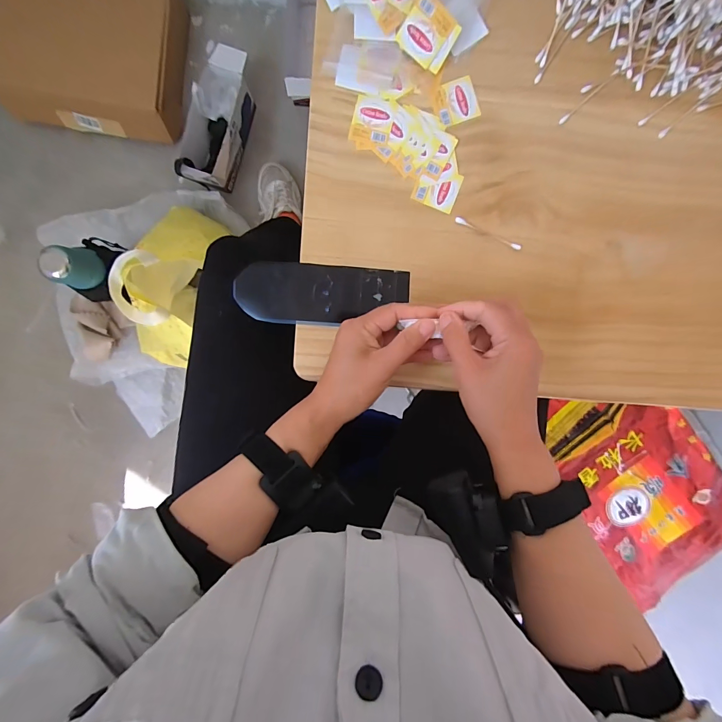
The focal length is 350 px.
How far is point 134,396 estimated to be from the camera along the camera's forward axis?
89.5 centimetres

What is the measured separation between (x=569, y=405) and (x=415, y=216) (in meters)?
0.789

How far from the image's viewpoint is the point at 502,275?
1.194ft

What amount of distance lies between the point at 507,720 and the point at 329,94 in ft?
1.516

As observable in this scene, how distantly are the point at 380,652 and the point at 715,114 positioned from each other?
1.830 feet

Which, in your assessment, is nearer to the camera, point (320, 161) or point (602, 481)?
point (320, 161)

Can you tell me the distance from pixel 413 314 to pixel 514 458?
0.136 metres

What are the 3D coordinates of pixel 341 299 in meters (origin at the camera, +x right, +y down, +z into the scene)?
(-0.020, -0.063, 0.364)

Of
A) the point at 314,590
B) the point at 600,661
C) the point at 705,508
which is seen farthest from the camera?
the point at 705,508

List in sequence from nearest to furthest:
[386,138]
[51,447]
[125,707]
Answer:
[125,707] → [386,138] → [51,447]

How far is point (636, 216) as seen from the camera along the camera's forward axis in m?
0.367

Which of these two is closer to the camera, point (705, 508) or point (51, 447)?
point (705, 508)

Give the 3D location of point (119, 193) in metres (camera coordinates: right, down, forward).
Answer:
(-0.648, -0.451, 0.953)

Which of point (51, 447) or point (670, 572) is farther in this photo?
point (51, 447)

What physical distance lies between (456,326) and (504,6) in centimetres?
32.3

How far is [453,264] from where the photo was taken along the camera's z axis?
0.361 m

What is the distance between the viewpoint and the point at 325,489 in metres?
0.297

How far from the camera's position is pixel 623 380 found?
38.2 centimetres

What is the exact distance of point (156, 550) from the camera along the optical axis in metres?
0.225

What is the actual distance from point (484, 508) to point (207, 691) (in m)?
0.187

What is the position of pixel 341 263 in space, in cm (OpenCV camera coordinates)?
(-2.0, -9.8, 35.9)

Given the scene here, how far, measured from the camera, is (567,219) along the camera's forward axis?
367mm

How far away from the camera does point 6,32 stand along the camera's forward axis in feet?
2.601
